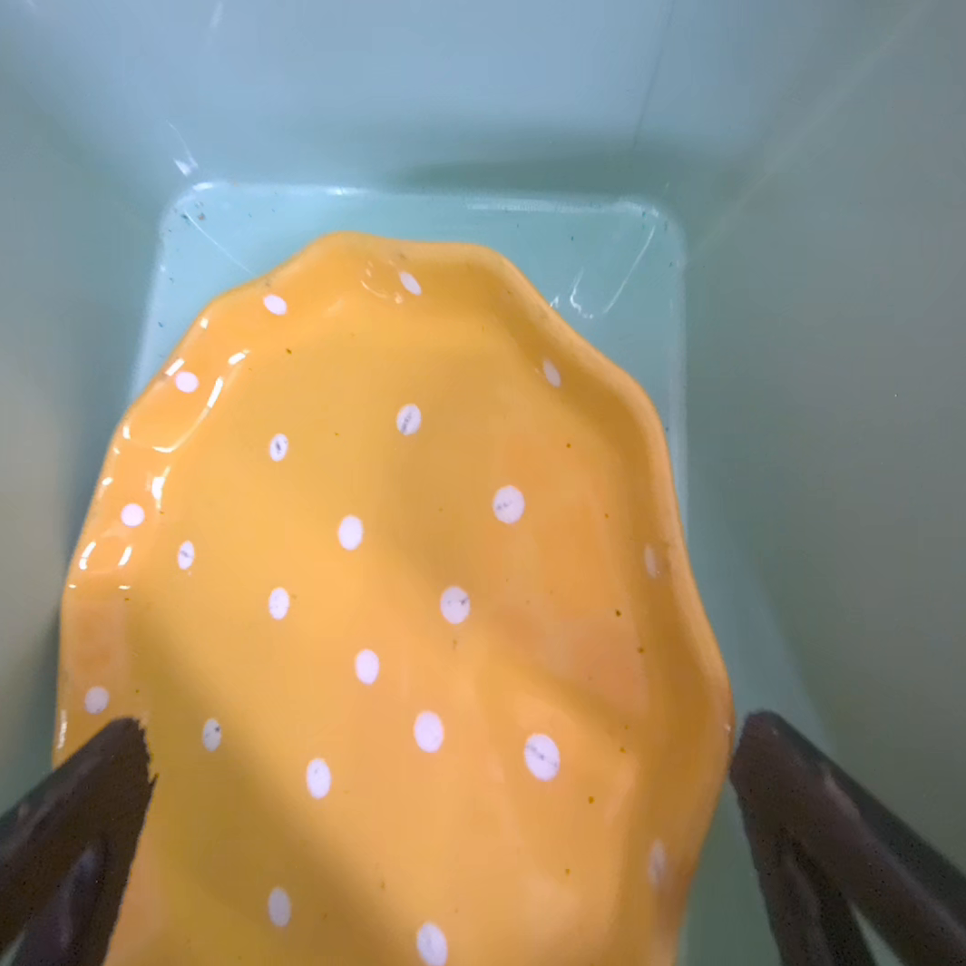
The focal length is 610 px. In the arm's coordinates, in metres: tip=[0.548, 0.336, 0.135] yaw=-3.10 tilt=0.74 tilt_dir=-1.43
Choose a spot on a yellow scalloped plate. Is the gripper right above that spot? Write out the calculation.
Yellow scalloped plate: pixel (385, 609)
Where the gripper would land: (458, 672)
Gap right in the image: about -0.021 m
Gap up in the image: about 0.016 m
Image right, in the arm's axes = (cos(yaw), sin(yaw)) = (cos(-3.10), sin(-3.10)) = (-0.999, -0.042)
Image up, in the arm's axes = (-sin(yaw), cos(yaw)) = (0.042, -0.999)
Move = gap right * image right + gap up * image up = -0.021 * (-0.999, -0.042) + 0.016 * (0.042, -0.999) = (0.022, -0.015) m
New position = tip + move = (0.548, 0.336) + (0.022, -0.015) = (0.570, 0.321) m
Length of the move = sqrt(0.022^2 + (-0.015)^2) = 0.027 m
Lined up (within 0.02 m)? 0.027 >= 0.02, so no
